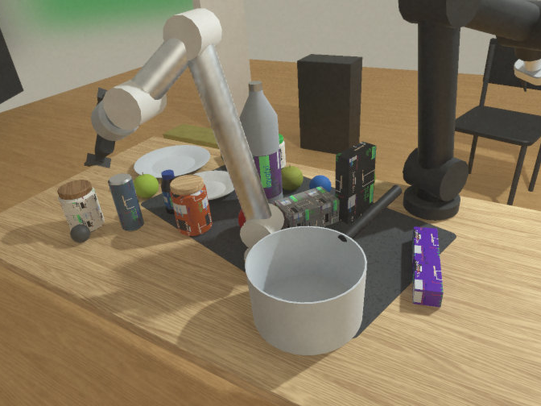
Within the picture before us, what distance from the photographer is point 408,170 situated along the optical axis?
3.200 ft

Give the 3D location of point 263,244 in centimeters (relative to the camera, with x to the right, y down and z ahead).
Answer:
(-1.2, 7.5, 76.2)

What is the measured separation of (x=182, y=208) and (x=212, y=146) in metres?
1.793

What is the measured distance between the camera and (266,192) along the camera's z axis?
101.7 cm

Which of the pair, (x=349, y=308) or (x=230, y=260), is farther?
(x=230, y=260)

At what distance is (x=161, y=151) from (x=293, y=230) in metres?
0.762

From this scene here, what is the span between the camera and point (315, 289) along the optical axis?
2.611 feet

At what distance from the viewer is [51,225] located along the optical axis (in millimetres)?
1074

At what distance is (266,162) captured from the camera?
978 millimetres

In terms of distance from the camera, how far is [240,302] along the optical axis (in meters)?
0.789

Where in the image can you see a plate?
[172, 160]

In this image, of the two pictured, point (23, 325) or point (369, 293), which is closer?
point (369, 293)

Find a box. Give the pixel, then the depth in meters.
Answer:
(355, 180), 0.939 meters

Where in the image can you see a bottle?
[263,140]

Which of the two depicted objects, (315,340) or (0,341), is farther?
(0,341)

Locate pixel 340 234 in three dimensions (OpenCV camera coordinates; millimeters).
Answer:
(126, 57, 754)

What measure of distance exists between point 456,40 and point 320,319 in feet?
1.838

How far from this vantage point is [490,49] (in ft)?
7.815

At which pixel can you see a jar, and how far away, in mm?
(191, 205), 937 mm

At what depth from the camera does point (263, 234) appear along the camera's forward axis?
784 millimetres

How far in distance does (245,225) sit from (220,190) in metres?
0.388
